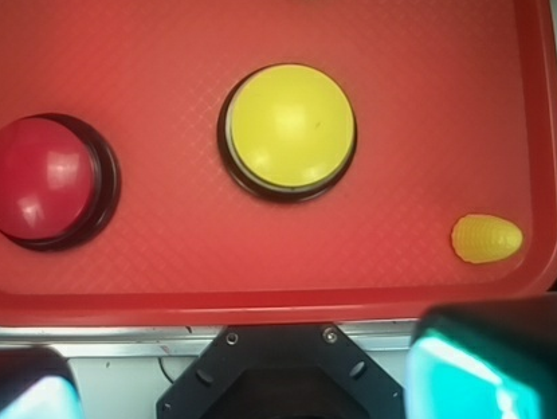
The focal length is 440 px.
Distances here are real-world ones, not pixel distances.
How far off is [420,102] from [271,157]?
0.379 ft

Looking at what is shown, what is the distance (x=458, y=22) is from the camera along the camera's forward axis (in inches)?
11.86

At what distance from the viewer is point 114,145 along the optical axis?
0.28 m

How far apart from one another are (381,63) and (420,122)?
4.7 cm

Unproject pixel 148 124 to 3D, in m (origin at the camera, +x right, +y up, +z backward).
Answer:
(-0.083, 0.055, -0.279)

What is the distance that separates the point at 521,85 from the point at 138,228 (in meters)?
0.27

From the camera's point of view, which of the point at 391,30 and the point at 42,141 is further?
the point at 391,30

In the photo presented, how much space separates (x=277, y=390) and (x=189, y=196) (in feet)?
0.42

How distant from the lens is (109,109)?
0.911 feet

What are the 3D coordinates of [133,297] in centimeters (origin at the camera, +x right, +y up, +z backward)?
(-9.0, -5.5, -27.0)

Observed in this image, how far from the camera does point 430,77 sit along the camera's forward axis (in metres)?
0.30

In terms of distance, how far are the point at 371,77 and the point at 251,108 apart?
0.304 feet

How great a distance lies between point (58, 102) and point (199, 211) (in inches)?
4.57

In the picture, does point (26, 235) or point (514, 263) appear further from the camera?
point (514, 263)

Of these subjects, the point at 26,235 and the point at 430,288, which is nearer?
the point at 26,235

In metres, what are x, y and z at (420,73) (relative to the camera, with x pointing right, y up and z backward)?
(0.095, 0.090, -0.297)

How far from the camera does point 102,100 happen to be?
0.911 feet

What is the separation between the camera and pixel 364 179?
0.29m

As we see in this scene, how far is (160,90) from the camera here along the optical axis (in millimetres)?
281

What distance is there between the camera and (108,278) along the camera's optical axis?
27.2cm

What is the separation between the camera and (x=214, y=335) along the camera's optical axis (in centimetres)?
27.0
